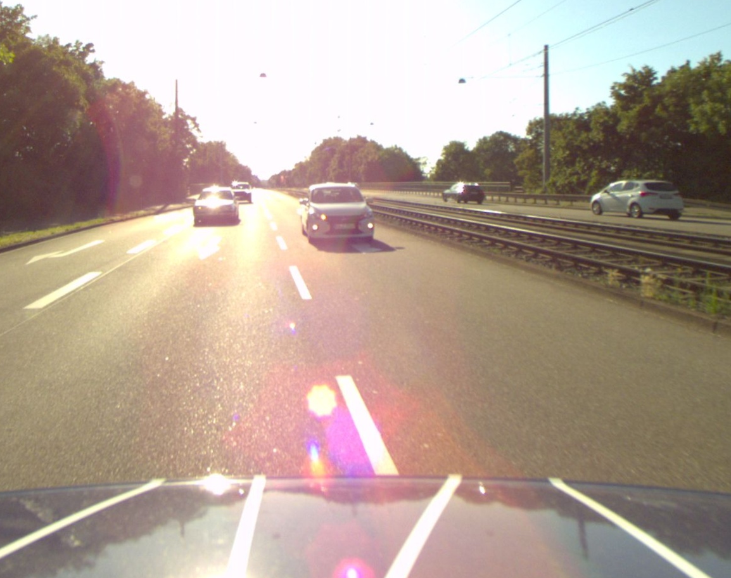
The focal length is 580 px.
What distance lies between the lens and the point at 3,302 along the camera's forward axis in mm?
7930

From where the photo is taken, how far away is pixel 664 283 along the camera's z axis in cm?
983

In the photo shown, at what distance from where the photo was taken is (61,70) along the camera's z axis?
91.5 ft

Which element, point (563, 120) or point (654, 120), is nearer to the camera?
point (654, 120)

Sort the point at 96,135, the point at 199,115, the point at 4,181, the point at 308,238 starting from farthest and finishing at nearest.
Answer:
the point at 199,115, the point at 96,135, the point at 4,181, the point at 308,238

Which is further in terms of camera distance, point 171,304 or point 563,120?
point 563,120

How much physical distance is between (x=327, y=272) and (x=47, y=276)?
532cm

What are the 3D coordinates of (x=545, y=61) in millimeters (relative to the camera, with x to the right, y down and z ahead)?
(13810, -18144, 46628)

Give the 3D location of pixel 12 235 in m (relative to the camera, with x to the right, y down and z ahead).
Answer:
(-11.83, -1.65, 17.44)

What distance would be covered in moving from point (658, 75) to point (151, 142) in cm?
3626

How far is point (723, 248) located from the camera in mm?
13914

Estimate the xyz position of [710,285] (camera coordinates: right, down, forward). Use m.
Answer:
(4.94, -0.17, 9.78)

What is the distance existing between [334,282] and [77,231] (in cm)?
1348

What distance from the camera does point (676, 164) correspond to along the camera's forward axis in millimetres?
39871

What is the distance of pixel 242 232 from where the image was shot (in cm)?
1871

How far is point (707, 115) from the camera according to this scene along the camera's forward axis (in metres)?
32.7

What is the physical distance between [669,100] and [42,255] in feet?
114

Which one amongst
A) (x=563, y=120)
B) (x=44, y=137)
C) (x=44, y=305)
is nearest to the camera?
(x=44, y=305)

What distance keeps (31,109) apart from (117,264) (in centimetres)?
1716

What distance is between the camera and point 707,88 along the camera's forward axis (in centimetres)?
3600

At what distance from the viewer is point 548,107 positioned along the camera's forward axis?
1854 inches

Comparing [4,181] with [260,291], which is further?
[4,181]

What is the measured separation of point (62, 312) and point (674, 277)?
9.46m
